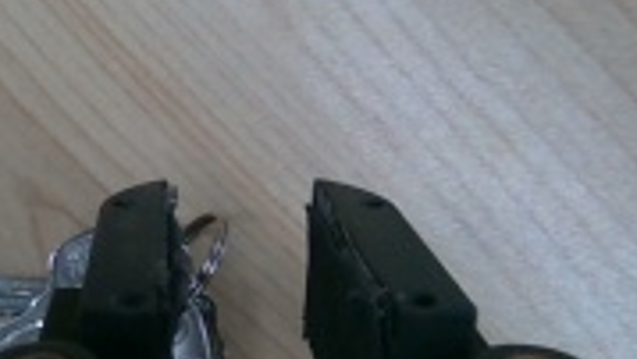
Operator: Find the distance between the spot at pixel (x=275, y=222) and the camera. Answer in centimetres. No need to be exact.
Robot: About 14 cm.
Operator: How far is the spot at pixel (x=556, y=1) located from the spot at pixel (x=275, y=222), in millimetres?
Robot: About 62 mm.
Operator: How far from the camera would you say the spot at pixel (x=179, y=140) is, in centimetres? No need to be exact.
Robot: About 14 cm.
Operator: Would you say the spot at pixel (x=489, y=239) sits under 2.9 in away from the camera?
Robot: Nope.
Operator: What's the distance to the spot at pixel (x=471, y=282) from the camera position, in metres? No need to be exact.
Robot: About 0.14 m.
